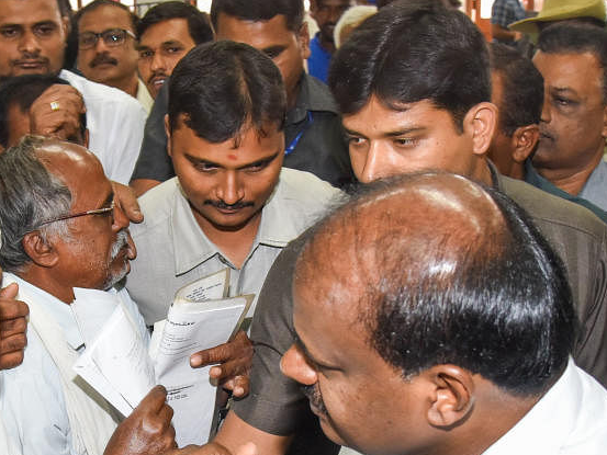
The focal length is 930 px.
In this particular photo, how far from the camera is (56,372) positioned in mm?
1977

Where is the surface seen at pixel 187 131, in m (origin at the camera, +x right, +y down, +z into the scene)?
(-0.33, -0.27, 2.60)

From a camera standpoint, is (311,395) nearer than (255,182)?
Yes

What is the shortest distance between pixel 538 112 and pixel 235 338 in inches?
51.8

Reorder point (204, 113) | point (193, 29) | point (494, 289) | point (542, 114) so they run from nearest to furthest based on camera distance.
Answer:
point (494, 289) < point (204, 113) < point (542, 114) < point (193, 29)

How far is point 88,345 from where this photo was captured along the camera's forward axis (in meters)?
1.95

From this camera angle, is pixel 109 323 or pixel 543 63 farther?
pixel 543 63

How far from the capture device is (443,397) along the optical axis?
1.26 meters

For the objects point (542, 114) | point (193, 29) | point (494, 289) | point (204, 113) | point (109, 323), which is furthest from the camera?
point (193, 29)

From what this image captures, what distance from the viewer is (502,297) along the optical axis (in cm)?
123

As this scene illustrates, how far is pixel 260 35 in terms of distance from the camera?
3.66m

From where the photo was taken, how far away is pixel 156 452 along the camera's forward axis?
1836 mm

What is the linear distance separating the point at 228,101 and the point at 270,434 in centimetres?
104

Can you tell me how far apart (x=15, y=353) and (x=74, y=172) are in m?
0.52

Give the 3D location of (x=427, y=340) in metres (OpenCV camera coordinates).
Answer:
(0.16, 0.15, 1.23)

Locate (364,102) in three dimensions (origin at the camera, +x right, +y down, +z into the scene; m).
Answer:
(0.14, -0.29, 2.21)

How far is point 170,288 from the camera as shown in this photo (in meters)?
2.64

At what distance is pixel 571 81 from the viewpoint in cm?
336

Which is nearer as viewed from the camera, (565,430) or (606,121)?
(565,430)

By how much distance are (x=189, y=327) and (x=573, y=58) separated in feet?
6.77

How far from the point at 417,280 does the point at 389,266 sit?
44mm

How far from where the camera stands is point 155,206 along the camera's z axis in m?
2.77

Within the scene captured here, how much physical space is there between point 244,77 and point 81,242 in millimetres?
716
